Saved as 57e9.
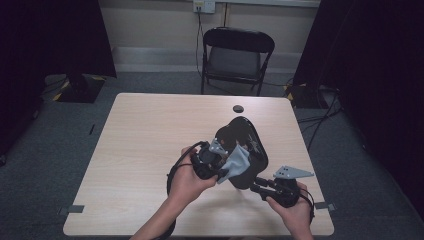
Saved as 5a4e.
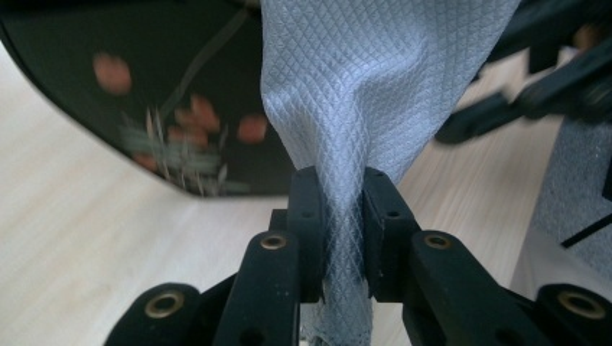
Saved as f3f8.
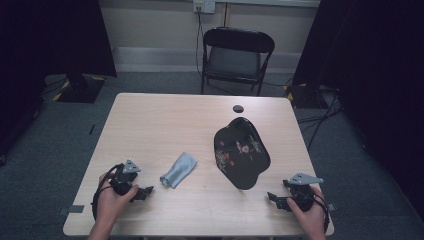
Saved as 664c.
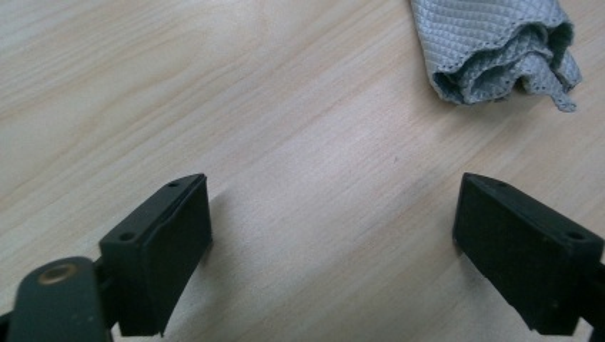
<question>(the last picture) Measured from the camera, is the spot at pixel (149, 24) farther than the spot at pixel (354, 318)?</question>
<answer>Yes.</answer>
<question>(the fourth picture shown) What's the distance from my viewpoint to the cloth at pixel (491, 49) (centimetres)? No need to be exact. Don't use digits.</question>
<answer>Ten centimetres.</answer>
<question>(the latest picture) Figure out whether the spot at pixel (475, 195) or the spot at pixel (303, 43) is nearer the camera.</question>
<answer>The spot at pixel (475, 195).</answer>
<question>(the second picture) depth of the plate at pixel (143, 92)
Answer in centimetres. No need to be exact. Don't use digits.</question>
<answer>Fifteen centimetres.</answer>
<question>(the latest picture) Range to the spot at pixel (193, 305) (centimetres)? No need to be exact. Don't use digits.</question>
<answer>Ten centimetres.</answer>
